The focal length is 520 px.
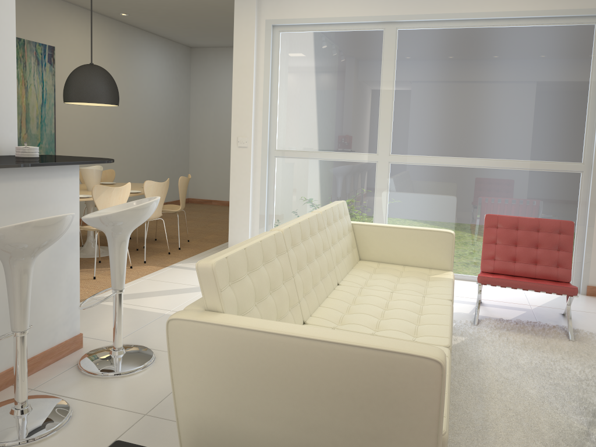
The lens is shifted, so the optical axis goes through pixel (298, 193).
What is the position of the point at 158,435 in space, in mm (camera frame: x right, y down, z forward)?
(-646, 1124, 2388)

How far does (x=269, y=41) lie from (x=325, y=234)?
3.12 m

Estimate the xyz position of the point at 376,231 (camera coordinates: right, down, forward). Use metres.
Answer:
(0.62, 0.31, 4.09)

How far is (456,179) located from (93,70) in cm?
409

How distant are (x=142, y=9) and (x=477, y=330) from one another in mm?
6320

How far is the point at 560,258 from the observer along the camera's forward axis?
4.20 metres

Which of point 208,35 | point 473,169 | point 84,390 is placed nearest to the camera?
point 84,390

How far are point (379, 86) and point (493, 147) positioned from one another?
1331mm

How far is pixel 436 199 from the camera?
5.40 metres

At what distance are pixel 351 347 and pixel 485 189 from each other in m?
4.03

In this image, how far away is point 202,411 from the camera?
184cm

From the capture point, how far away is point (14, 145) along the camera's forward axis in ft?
11.5

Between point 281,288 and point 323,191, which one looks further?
point 323,191

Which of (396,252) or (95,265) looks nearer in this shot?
(396,252)

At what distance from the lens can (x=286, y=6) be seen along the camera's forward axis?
5645mm

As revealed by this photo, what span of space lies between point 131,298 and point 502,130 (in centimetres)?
386

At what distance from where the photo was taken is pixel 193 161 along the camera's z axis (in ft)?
35.2

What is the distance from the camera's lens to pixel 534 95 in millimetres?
5044

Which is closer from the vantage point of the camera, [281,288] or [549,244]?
[281,288]

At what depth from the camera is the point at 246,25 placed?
224 inches

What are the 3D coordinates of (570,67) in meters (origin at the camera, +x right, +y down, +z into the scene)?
(2.61, -1.20, 4.93)

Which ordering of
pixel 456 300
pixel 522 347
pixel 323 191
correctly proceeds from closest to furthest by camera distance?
pixel 522 347 → pixel 456 300 → pixel 323 191

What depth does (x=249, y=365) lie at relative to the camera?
1767mm
